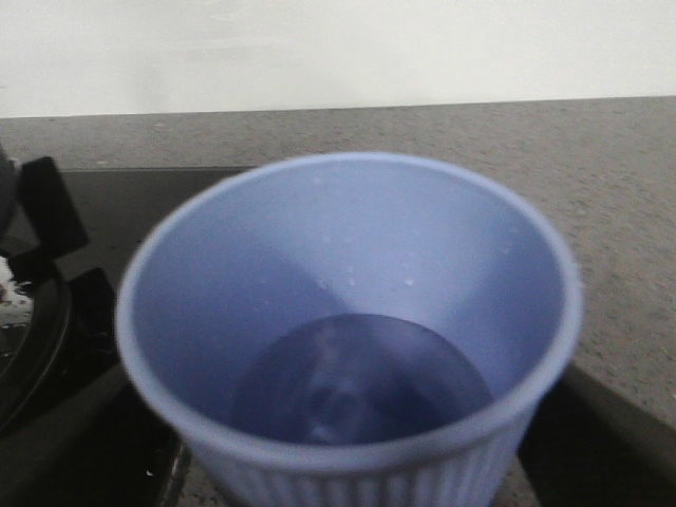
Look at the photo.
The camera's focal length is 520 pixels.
(1) What is the distance between the camera and the pale blue ribbed cup @ (349, 263)?
Solution: 13.5cm
(2) What is the distance between the camera and the surface at (619, 378)?
Solution: 19.9cm
(3) What is the distance between the camera and the surface at (25, 141)?
Solution: 40.8cm
(4) What is the distance between the camera and the surface at (611, 361)?
Solution: 20.6cm
(5) What is the distance between the camera and the surface at (216, 193)?
Solution: 11.7cm
(6) What is the distance between the camera and the surface at (142, 462)?
Solution: 10.1cm
